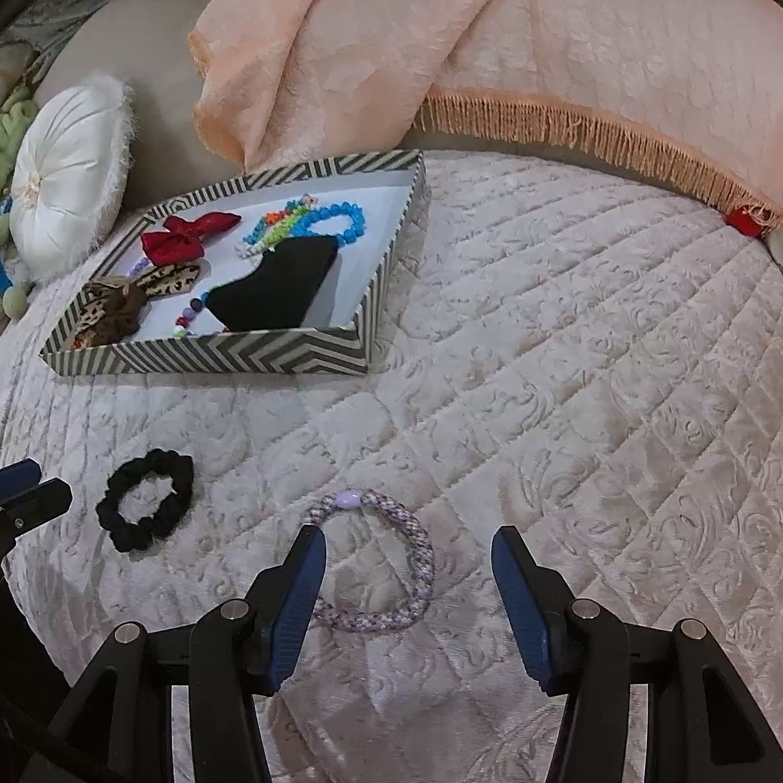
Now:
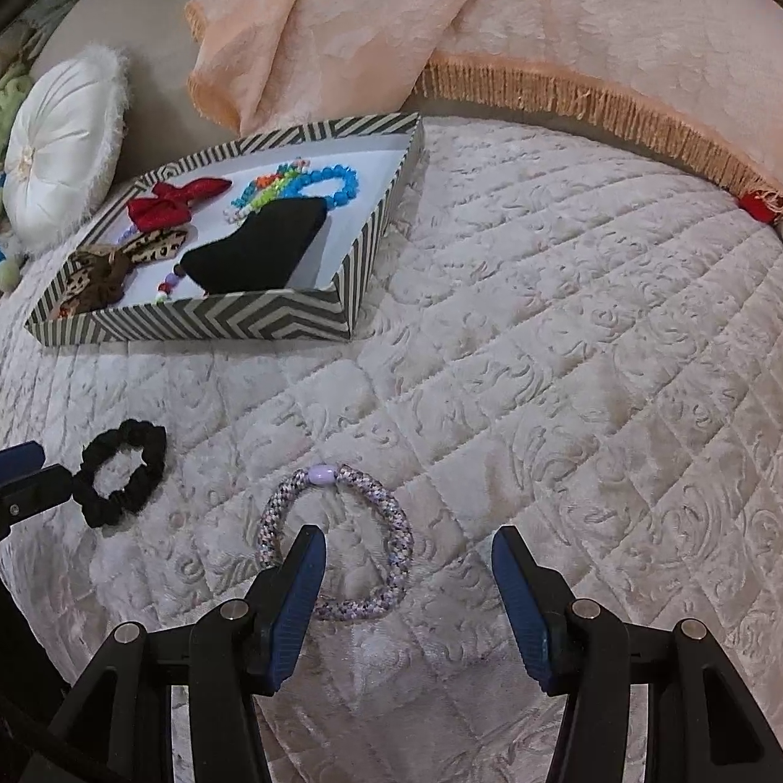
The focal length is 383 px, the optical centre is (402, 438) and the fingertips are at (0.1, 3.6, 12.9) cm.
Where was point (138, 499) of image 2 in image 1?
[167, 525]
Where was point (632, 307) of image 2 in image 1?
[626, 333]
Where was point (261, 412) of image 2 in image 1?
[285, 443]
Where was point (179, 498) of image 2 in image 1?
[209, 524]
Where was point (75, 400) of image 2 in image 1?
[94, 429]
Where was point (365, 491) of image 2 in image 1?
[390, 513]
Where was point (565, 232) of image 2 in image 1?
[562, 264]
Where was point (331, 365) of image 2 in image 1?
[351, 398]
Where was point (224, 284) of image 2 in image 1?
[247, 322]
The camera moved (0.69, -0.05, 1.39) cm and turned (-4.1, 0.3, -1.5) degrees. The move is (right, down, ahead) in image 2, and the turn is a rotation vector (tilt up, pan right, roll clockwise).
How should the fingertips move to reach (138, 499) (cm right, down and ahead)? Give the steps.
Same point in image 1: (167, 525)
Lens distortion: too large to triangulate
Depth by eye ~ 14.2 cm
Right of the camera ~ -12.0 cm
Down from the camera ~ 2.8 cm
Offset = (right, down, depth) - fingertips = (-12.0, 2.8, 14.2) - (0.1, 3.6, 12.9) = (-12.1, -0.8, 1.3) cm
If I closed now, would that point be between the fingertips? no
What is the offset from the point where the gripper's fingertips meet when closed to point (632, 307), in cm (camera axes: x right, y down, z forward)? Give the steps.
Same point in image 1: (626, 333)
Lens distortion: too large to triangulate
Depth by eye ~ 16.5 cm
Right of the camera ~ 12.0 cm
Down from the camera ~ -6.8 cm
Offset = (right, down, depth) - fingertips = (12.0, -6.8, 16.5) - (0.1, 3.6, 12.9) = (11.9, -10.4, 3.6) cm
If I closed now, would that point be between the fingertips? no
